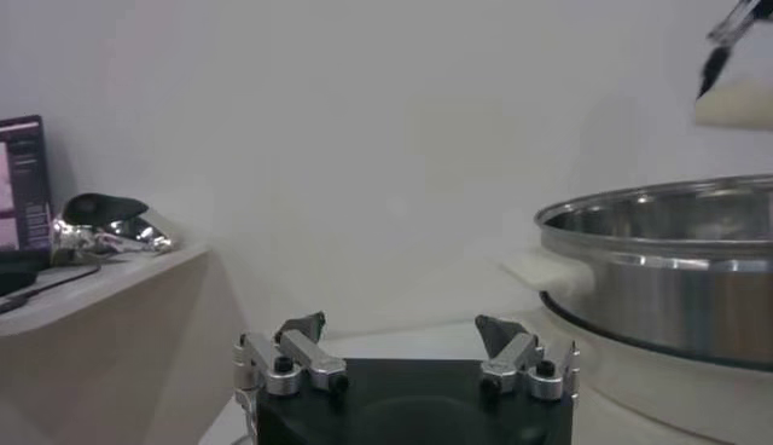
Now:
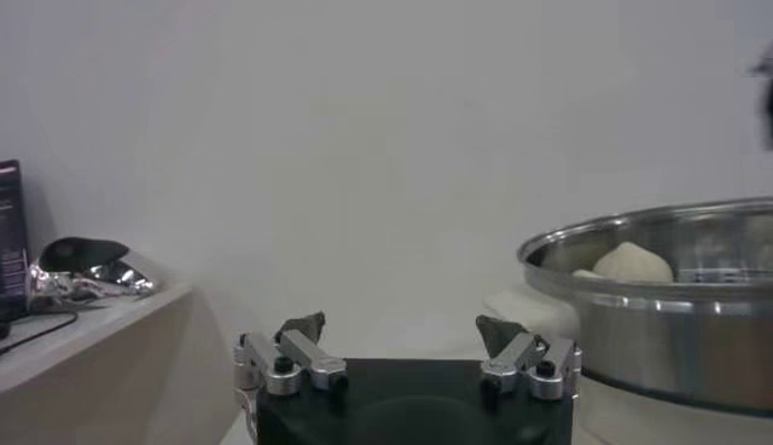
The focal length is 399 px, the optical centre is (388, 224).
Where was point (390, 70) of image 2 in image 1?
[411, 36]
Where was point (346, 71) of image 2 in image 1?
[366, 36]
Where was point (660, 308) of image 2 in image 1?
[676, 267]
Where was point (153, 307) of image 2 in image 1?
[172, 263]
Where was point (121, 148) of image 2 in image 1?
[141, 106]
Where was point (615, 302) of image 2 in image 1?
[632, 261]
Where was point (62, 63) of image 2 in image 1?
[83, 18]
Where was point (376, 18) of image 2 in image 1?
out of view
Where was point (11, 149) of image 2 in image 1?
[34, 104]
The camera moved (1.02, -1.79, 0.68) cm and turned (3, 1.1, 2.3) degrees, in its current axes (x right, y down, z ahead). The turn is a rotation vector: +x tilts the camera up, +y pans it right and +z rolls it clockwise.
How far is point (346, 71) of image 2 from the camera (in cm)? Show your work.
Match in image 1: (366, 36)
Lens distortion: small
With the camera's turn undone = (366, 36) rotated by (-3, -1.1, -2.3) degrees = (352, 62)
Shift in y = 62 − 71 = -9 px, too small to triangulate
Estimated depth ≈ 62.1 cm
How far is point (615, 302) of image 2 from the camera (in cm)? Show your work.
Match in image 1: (632, 261)
Lens distortion: small
With the camera's turn undone = (632, 261) rotated by (-3, -1.1, -2.3) degrees = (625, 272)
Shift in y = 272 − 302 = -30 px
Pixels from centre = 272 − 224 = 48 px
Depth = (focal length × move down − pixels from centre × move ahead) / shift = (399 × (-1.79) − 48 × 0.68) / (-30) = (-714.21 − 32.64) / (-30) = -746.85 / (-30) = 24.9 cm
